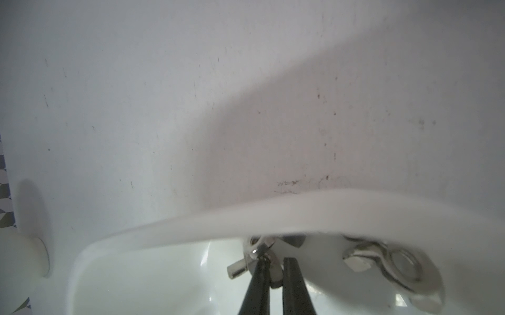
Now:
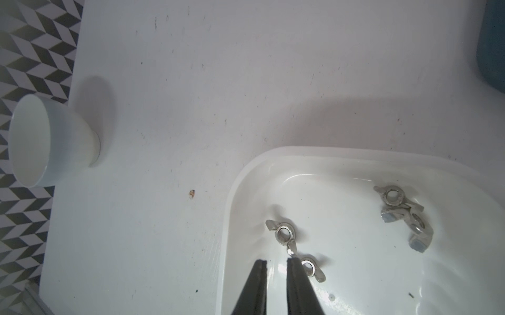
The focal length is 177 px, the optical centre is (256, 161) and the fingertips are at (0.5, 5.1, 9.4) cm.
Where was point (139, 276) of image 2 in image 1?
out of view
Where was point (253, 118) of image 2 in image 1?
[155, 168]
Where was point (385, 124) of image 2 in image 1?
[306, 108]
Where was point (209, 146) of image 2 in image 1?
[127, 220]
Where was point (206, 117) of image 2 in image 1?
[114, 187]
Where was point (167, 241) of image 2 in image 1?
out of view
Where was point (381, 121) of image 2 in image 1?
[299, 106]
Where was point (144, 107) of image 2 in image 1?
[65, 197]
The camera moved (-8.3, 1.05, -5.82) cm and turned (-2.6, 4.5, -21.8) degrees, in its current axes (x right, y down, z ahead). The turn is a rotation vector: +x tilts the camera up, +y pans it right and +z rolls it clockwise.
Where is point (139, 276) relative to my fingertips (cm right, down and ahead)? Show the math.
Match in image 1: out of view, so can't triangulate
Estimated depth ≈ 25.0 cm
Right of the camera ≈ -16.6 cm
Down from the camera ≈ 15.3 cm
Offset = (right, down, depth) - fingertips = (-16.6, 15.3, 25.0) - (0.5, 5.1, 9.4) = (-17.1, 10.2, 15.6) cm
If I closed now, would that point be between the fingertips? no
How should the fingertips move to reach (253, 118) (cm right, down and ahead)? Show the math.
Match in image 1: (155, 168)
Lens distortion: small
Without the rotation = (155, 168) rotated by (2.6, -4.5, 21.8) degrees = (142, 118)
Disparity in x = 142 - 253 = -111 px
Pixels from centre = 142 - 256 = -114 px
Depth = (focal length * move right - pixels from centre * move ahead) / disparity = (177 * (-8.3) - (-114) * (-5.82)) / (-111) = (-1469.1 - 663.48) / (-111) = -2132.58 / (-111) = 19.2 cm
Right of the camera ≈ -0.2 cm
Down from the camera ≈ -4.4 cm
Offset = (right, down, depth) - fingertips = (-0.2, -4.4, 19.2) - (0.5, 5.1, 9.4) = (-0.7, -9.5, 9.8) cm
If I closed now, would that point be between the fingertips? no
